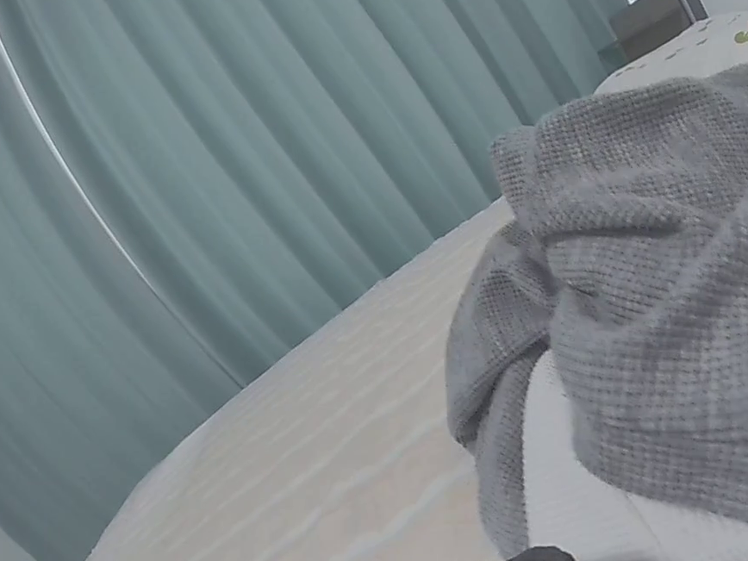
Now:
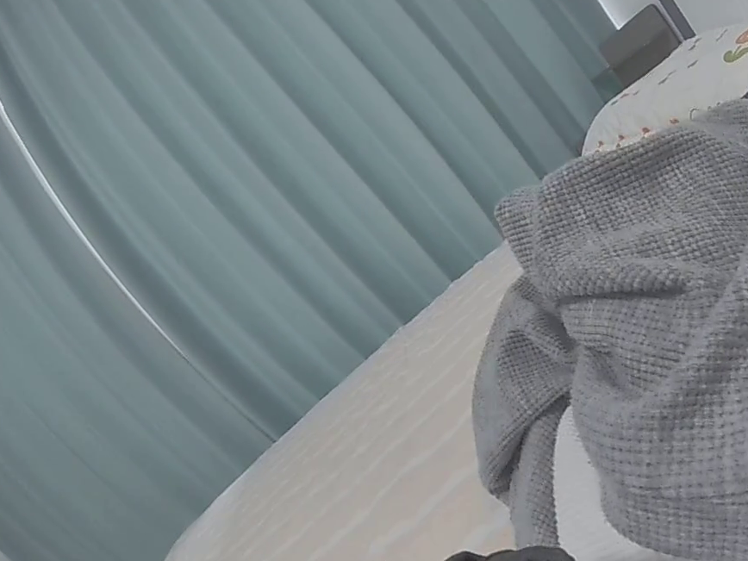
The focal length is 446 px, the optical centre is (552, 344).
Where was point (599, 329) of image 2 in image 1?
[586, 266]
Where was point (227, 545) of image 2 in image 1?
[189, 487]
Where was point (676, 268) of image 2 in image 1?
[672, 205]
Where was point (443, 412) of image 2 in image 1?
[417, 363]
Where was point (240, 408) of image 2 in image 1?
[212, 354]
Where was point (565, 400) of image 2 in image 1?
[543, 343]
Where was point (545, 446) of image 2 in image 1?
[517, 391]
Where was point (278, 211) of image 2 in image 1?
[267, 155]
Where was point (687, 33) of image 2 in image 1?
[700, 14]
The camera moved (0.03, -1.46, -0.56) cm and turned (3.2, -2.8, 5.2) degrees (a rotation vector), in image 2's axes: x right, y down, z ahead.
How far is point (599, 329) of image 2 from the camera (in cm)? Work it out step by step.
Match in image 1: (586, 266)
Lens distortion: small
With the camera's turn undone = (586, 266) rotated by (-3.2, 2.8, -5.2) degrees = (602, 287)
Parallax in y = 287 - 329 = -42 px
Pixels from centre = 287 - 344 = -57 px
Depth = (focal length * move down - pixels from centre * move ahead) / parallax = (446 * (-1.46) - (-57) * (-0.56)) / (-42) = (-651.16 - 31.92) / (-42) = -683.08 / (-42) = 16.3 cm
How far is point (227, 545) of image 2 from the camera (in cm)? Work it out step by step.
Match in image 1: (189, 487)
Lens distortion: too large to triangulate
Depth by eye ~ 59.2 cm
